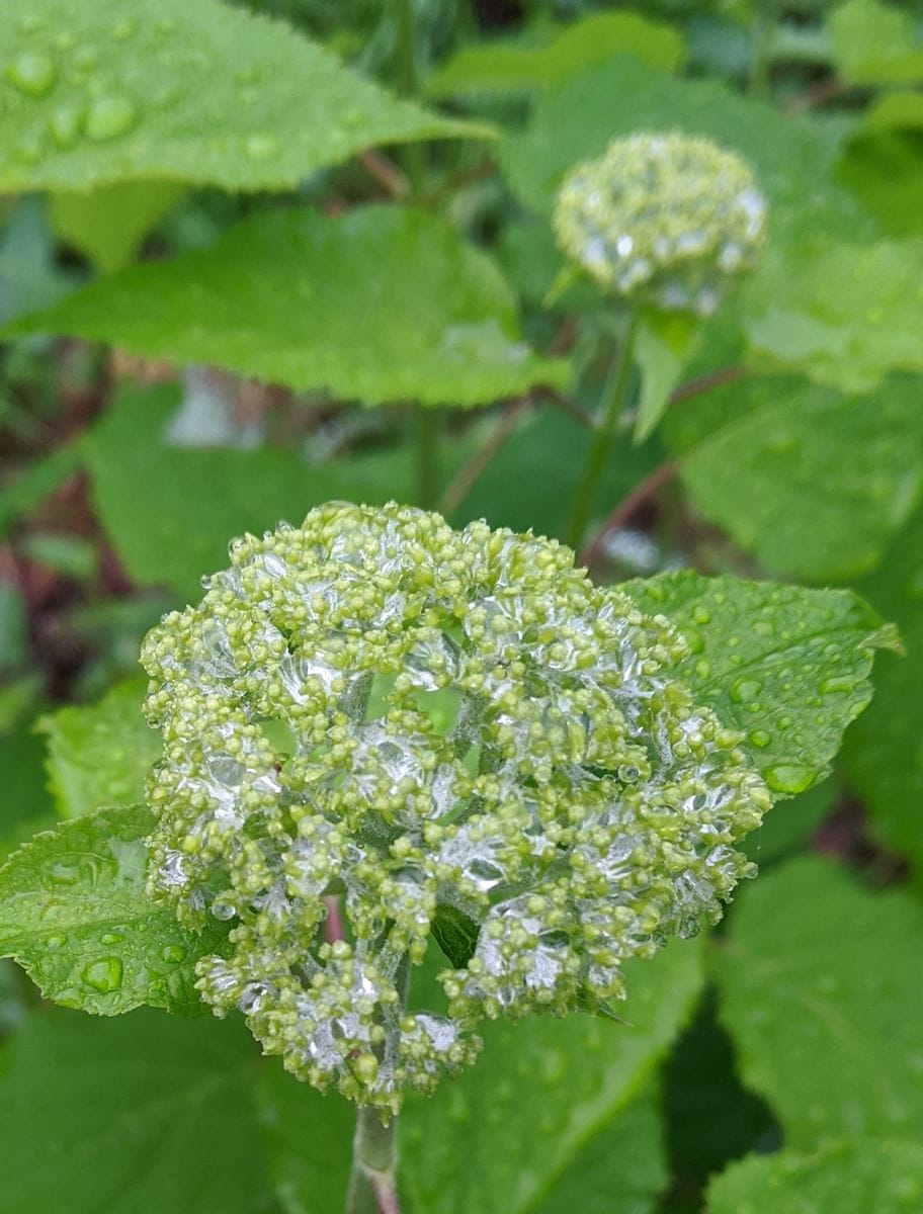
The bud cluster dome at (429,789) width?

I'd put it at 0.073 m.

distance the bud cluster dome at (429,789) and the plant stem at (603,431)

~0.127 m

Let's figure out how wide the plant stem at (603,431) is.

About 0.003 m across.

Estimate how far from the lens the plant stem at (603,431) is.

The depth is 0.316 m.

What's the z-distance of the large textured leaf at (327,309) from the camera?

The camera is 0.321 m from the large textured leaf at (327,309).

